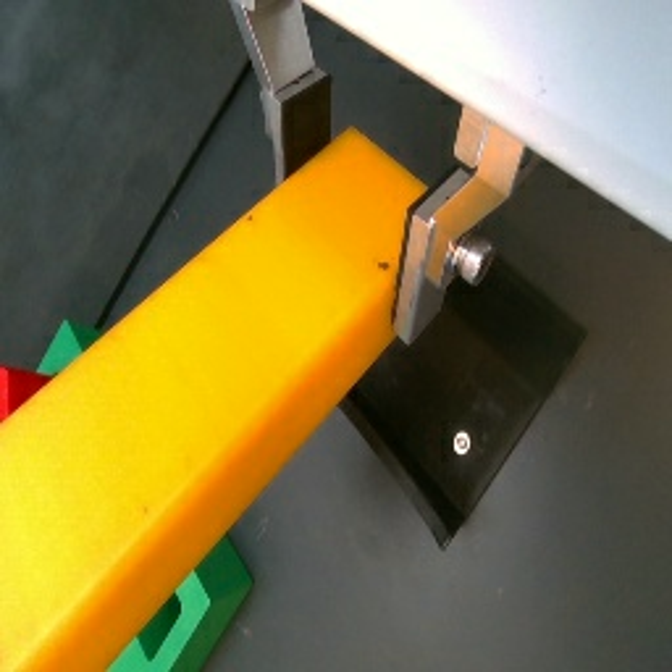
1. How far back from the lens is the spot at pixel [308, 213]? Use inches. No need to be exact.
6 in
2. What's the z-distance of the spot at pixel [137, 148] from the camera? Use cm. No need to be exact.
37 cm
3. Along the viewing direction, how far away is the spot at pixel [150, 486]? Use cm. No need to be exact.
10 cm
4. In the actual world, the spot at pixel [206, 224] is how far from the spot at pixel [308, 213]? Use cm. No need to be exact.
25 cm
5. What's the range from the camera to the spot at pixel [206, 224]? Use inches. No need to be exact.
15 in
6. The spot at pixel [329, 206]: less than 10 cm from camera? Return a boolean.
false
